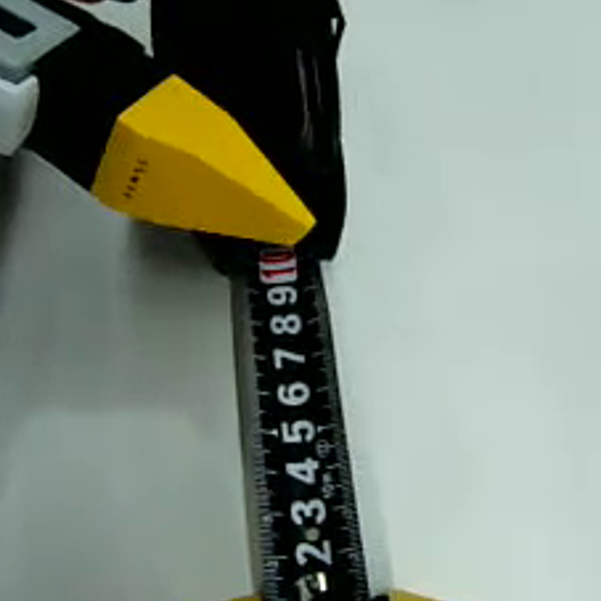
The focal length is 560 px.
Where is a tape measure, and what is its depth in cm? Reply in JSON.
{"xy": [313, 586], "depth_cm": 10.6}
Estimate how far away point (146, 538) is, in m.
0.134
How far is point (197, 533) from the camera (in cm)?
13.5
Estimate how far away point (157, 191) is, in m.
0.120
